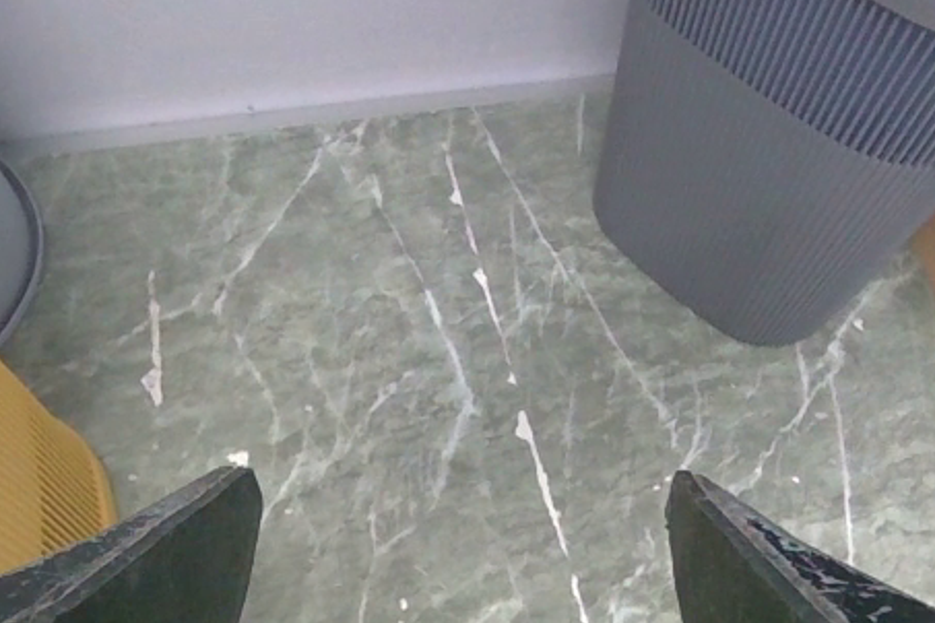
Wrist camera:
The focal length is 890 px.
- how far is the hand from the bin at pixel (801, 149) at the finger tips
(A) 384 millimeters
(B) 718 millimeters
- A
